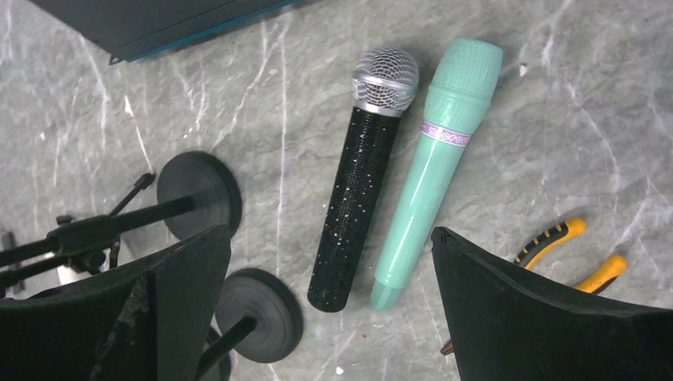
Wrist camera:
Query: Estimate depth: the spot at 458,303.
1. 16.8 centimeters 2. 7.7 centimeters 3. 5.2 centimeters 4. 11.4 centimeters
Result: 4
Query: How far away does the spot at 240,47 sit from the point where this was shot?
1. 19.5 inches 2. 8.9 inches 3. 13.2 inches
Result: 3
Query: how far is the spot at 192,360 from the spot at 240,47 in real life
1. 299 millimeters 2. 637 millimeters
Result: 1
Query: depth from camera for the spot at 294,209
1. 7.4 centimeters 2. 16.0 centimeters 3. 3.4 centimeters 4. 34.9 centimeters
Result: 4
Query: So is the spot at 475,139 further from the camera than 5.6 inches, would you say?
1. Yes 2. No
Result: 1
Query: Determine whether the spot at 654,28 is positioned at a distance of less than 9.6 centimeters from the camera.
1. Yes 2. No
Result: 2
